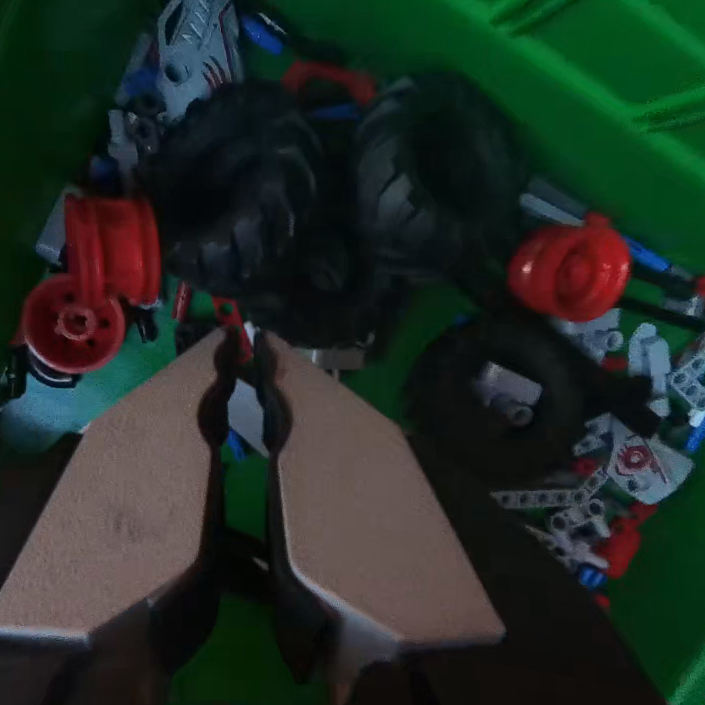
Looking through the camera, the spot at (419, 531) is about 79 millimeters away.
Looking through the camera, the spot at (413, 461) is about 93 millimeters away.
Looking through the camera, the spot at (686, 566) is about 236 millimeters away.
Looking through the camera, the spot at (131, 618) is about 60 millimeters away.
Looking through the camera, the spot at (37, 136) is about 119 millimeters away.
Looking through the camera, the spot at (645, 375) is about 234 millimeters away.
